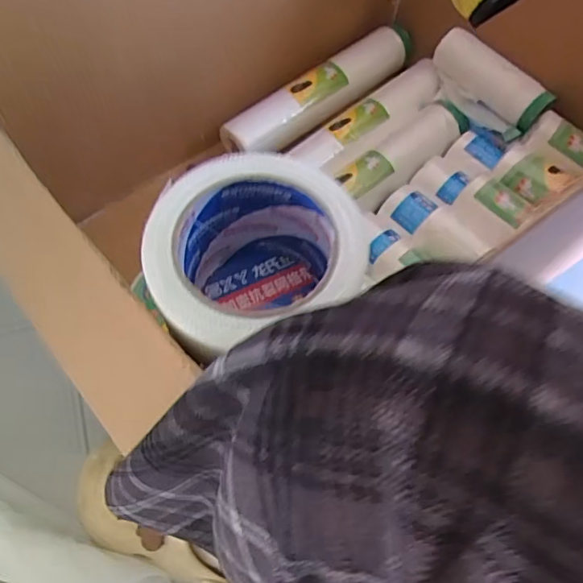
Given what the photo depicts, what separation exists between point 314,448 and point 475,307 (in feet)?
0.17

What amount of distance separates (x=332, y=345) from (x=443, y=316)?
29 mm

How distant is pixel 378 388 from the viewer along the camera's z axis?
0.12 m

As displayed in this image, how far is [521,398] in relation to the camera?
108 millimetres

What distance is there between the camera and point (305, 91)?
2.248ft

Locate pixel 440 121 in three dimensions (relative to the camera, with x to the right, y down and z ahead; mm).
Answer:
(196, -225, 674)

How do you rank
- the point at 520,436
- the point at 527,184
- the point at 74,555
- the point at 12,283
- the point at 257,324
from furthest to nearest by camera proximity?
the point at 527,184, the point at 12,283, the point at 74,555, the point at 257,324, the point at 520,436

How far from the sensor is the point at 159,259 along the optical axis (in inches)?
10.25

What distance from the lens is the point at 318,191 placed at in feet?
0.94

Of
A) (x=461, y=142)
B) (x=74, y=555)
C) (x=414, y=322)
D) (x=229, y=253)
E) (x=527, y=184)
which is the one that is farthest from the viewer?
(x=461, y=142)

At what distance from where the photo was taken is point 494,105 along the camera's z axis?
664mm

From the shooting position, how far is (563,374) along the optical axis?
0.11 meters

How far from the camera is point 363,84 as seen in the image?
29.09 inches

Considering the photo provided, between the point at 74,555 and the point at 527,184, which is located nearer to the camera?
the point at 74,555

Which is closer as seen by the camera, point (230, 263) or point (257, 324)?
point (257, 324)

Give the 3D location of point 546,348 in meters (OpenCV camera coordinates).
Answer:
(0.059, 0.013, 0.119)

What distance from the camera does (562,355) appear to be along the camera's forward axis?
117mm

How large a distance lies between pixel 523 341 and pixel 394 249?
41.4cm

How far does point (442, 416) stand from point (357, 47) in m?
0.73

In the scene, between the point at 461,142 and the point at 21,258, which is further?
the point at 461,142

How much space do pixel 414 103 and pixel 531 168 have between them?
194mm

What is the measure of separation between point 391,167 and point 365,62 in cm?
19.5

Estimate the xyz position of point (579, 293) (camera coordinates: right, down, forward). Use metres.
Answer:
(0.393, 0.003, 0.696)
